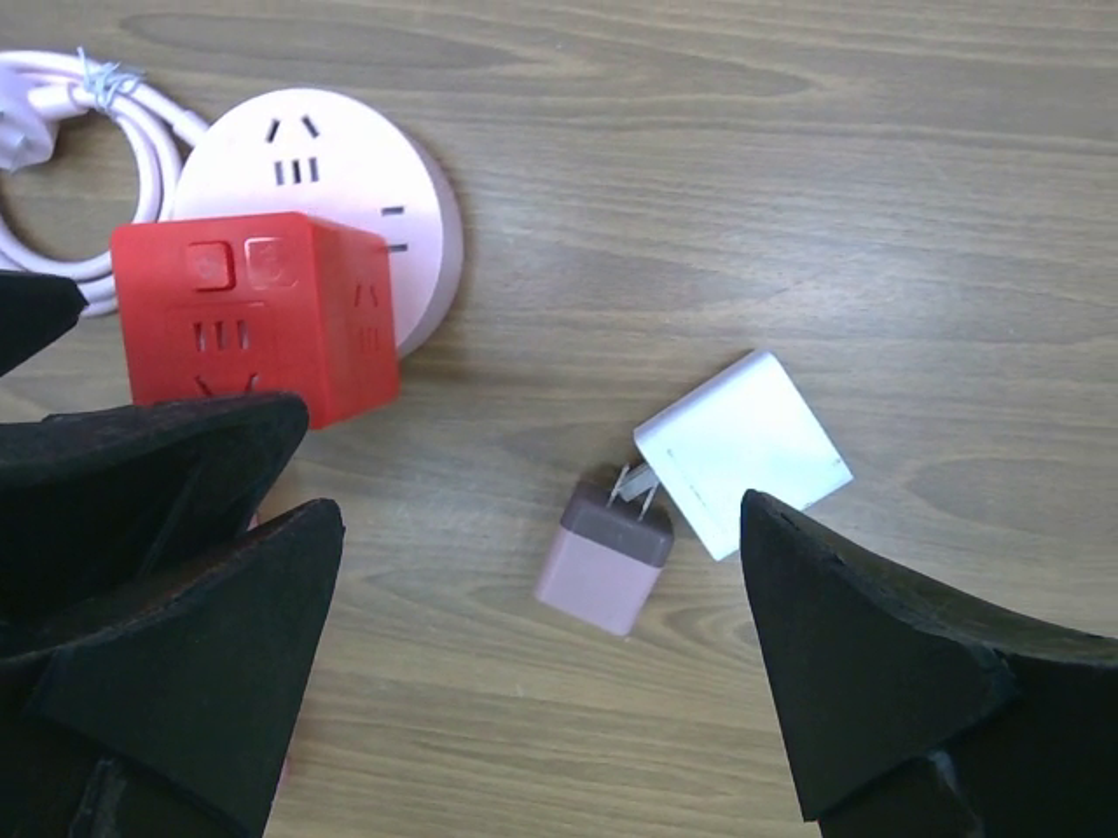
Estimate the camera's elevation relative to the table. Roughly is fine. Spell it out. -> Twenty-seven centimetres
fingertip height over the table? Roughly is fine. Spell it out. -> Twelve centimetres
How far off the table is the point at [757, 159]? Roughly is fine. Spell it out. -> Zero centimetres
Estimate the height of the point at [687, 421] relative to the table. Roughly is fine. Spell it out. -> Three centimetres
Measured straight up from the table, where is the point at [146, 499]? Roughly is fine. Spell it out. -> Fifteen centimetres
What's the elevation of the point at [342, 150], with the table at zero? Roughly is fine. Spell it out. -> Three centimetres
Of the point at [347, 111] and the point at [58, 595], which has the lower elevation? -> The point at [347, 111]
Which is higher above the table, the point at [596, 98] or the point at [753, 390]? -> The point at [753, 390]
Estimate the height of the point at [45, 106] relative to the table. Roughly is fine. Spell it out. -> Two centimetres
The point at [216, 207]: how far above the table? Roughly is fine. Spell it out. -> Three centimetres
